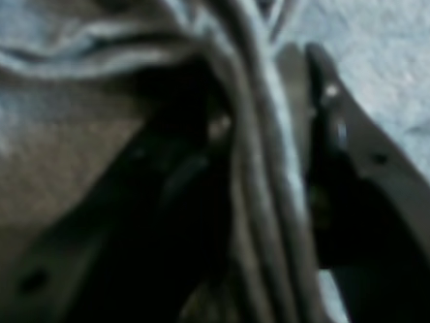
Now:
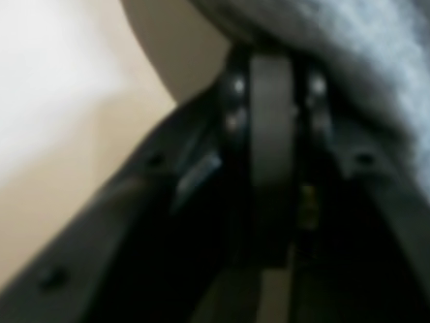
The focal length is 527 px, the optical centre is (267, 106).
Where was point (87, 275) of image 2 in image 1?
on the gripper
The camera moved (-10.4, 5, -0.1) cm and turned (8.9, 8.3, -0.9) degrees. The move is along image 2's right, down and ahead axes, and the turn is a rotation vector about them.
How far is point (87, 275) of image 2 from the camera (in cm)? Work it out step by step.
Same point in image 1: it moves with the camera, so can't triangulate
Depth ~ 6.3 cm
